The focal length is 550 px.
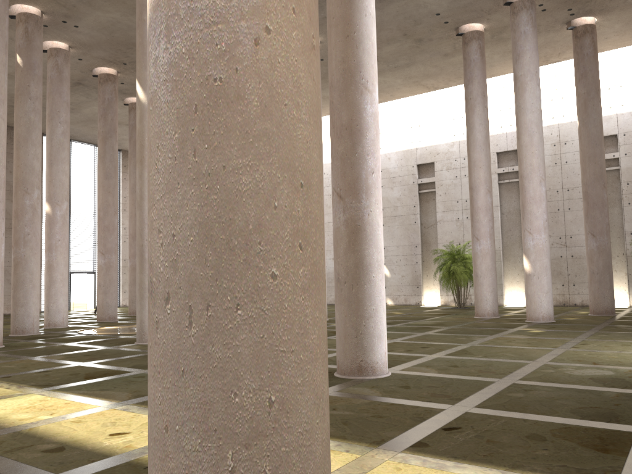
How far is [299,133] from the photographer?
230 cm

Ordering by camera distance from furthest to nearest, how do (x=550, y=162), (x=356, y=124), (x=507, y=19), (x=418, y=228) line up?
1. (x=418, y=228)
2. (x=550, y=162)
3. (x=507, y=19)
4. (x=356, y=124)

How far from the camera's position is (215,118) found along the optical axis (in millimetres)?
2167

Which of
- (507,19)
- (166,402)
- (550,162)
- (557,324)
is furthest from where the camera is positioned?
(550,162)

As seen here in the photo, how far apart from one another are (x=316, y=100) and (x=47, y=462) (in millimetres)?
4069

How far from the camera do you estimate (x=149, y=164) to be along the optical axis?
236 cm

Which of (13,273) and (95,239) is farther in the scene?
(95,239)

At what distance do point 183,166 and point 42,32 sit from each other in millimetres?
19125

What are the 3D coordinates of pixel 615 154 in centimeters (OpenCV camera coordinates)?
(1281, -353, 2345)

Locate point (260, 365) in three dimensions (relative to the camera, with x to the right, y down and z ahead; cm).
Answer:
(-21, 49, 211)

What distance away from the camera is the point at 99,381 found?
8550mm

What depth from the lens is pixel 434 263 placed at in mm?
25440

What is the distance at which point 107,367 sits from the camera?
9.92 metres

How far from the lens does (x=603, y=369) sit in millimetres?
8431

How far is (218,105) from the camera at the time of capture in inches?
85.4

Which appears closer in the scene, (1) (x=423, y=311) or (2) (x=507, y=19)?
(2) (x=507, y=19)

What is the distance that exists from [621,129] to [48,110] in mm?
23091

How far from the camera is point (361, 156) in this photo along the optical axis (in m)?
8.43

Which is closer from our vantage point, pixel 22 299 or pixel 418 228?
pixel 22 299

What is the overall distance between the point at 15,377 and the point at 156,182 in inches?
334

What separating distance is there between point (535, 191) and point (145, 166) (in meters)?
11.6

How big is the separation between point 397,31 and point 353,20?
12471 millimetres

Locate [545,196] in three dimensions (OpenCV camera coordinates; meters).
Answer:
(7.18, -1.27, 17.14)
